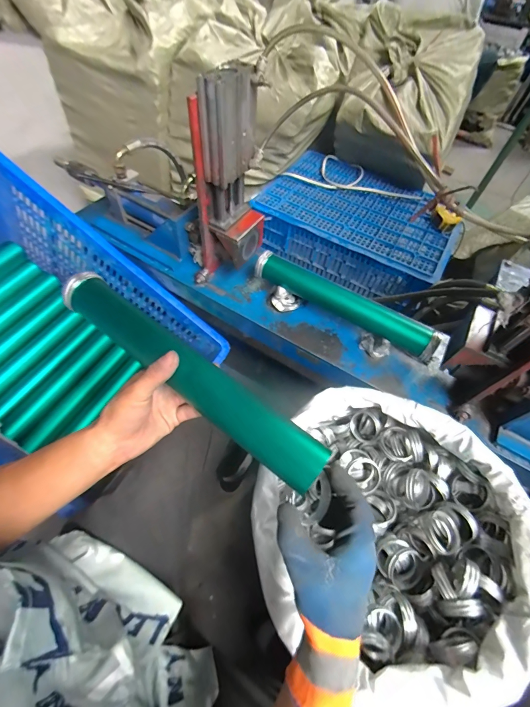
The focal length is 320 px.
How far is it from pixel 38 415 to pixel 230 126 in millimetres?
770

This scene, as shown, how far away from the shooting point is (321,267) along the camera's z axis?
1.07m

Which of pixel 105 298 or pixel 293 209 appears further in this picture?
pixel 293 209

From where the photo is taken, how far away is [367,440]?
23.27 inches

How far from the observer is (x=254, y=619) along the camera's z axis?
0.73 m

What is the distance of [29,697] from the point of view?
0.22 meters

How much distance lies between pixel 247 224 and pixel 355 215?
591 mm

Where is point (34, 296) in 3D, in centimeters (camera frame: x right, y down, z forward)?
(-63.3, -15.7, 86.8)

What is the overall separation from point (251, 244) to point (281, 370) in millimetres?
566

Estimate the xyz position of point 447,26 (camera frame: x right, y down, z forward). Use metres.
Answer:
(0.546, -0.981, 0.946)

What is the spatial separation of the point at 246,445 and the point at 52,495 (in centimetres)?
21.2

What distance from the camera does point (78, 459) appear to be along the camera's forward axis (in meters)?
0.33

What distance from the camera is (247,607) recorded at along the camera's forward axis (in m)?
0.75

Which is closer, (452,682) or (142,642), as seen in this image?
(452,682)

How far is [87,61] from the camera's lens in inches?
35.62

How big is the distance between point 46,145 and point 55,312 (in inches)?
74.92

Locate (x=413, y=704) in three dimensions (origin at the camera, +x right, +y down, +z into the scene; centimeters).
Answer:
(15.9, 37.5, 33.7)

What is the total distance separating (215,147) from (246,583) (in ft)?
3.06

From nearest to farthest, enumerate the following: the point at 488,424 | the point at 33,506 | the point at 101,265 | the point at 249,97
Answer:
the point at 33,506
the point at 249,97
the point at 488,424
the point at 101,265

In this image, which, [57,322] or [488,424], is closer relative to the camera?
[488,424]

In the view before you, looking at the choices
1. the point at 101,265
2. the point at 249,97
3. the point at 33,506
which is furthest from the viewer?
the point at 101,265

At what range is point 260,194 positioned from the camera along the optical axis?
1085 millimetres

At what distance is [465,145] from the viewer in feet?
6.84
